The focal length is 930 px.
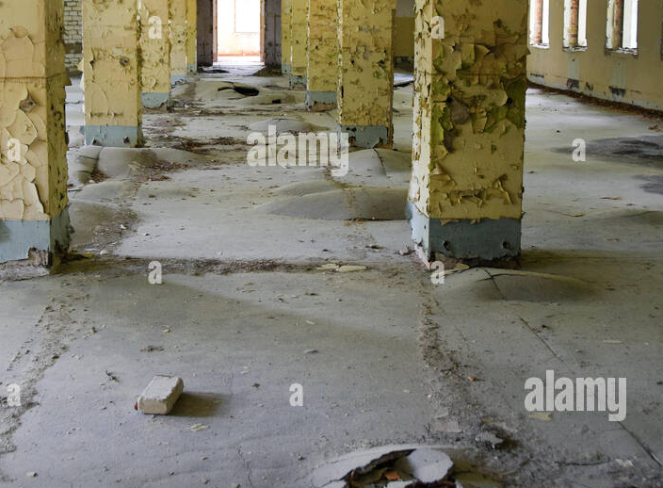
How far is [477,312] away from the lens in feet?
17.0

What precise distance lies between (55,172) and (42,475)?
3.03m

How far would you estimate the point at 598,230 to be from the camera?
23.5 feet

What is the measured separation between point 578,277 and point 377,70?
237 inches

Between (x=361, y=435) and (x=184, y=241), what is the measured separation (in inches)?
135

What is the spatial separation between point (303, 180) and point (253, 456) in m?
5.96

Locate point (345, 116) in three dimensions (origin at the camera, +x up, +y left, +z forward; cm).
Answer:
(158, -17, 1151)

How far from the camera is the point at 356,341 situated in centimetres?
470

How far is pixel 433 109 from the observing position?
19.4 ft

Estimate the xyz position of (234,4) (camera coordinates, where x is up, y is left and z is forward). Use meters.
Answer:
(10.12, 4.11, 38.80)

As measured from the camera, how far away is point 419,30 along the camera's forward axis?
20.6 ft

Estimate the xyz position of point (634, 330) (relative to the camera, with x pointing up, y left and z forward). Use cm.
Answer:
(-44, -156, 491)

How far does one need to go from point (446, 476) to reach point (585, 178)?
6877 millimetres

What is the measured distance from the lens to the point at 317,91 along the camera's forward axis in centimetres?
1629

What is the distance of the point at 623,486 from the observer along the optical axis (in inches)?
129

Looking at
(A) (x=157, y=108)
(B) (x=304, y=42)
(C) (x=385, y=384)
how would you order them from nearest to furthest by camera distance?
1. (C) (x=385, y=384)
2. (A) (x=157, y=108)
3. (B) (x=304, y=42)

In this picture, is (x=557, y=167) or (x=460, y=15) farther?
(x=557, y=167)

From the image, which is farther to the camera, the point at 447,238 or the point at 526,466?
the point at 447,238

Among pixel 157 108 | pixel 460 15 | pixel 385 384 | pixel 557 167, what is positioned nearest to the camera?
pixel 385 384

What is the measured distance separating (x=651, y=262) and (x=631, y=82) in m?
11.6

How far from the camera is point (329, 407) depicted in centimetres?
388

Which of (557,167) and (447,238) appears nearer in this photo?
(447,238)

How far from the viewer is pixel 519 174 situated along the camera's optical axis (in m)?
6.04
